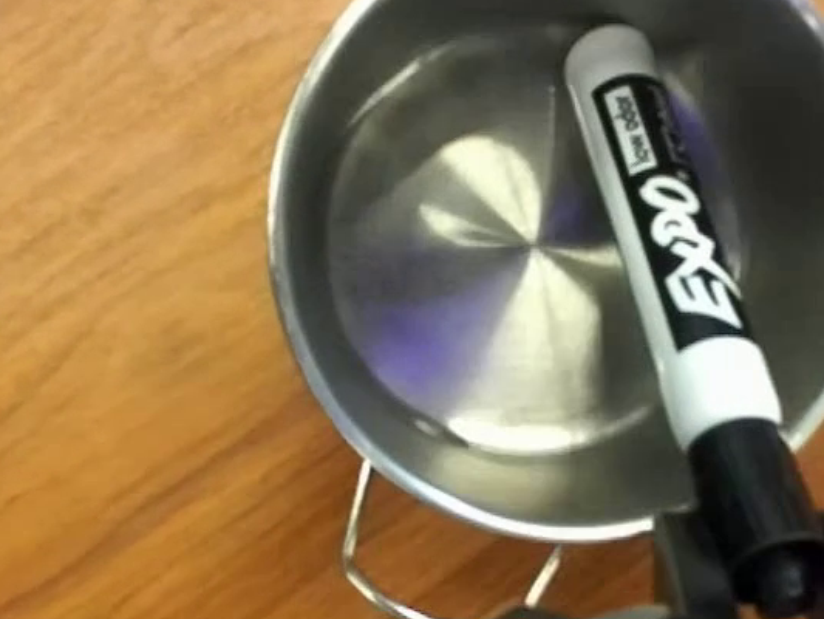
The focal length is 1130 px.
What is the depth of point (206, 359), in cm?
22.9
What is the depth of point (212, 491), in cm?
23.3
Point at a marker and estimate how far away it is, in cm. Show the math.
Location: (721, 396)
Opposite edges: (646, 338), (743, 305)
Size in pixels = sqrt((743 - 646)^2 + (338 - 305)^2) = 102 px
Physical size: about 1.6 cm
Depth = focal length * physical size / size in pixels = 1130 * 1.6 / 102 = 17.7 cm
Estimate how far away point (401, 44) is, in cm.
19.7
